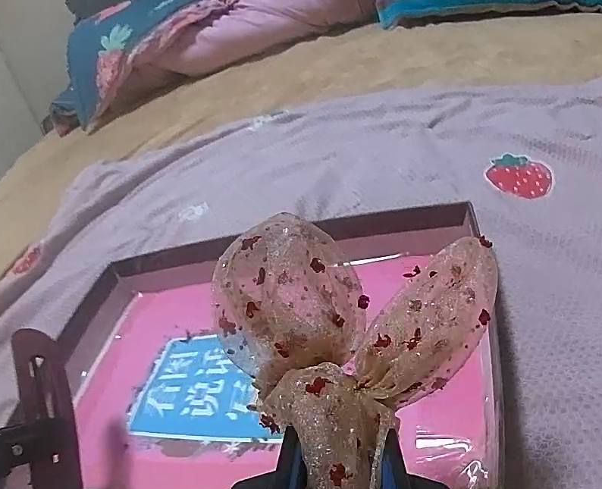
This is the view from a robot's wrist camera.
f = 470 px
Pixel (6, 239) and pixel (121, 45): how much farther off is the second one? Reply in plain English. -> Pixel (121, 45) sits 36.7 cm further back.
From this vantage point, how far off is the sheer bunny-ear bow @ (344, 346)? Reply in plain English. -> About 12.6 cm.
Can you measure the sheer bunny-ear bow @ (344, 346) to pixel (227, 121)? Reply in plain English. -> Roughly 69.0 cm.
Find the distance between pixel (227, 121) and the camera. Reply in plain English. -> Maybe 76.0 cm.
Can you tell how far pixel (360, 10) is from the camera? Reply in plain English. -> It's about 114.2 cm away.
What's the depth to pixel (362, 86)? Reply in plain English. -> 68.9 cm.
Of pixel (288, 33) and pixel (560, 304), which lies nearer to the camera? Reply in plain English. -> Going with pixel (560, 304).
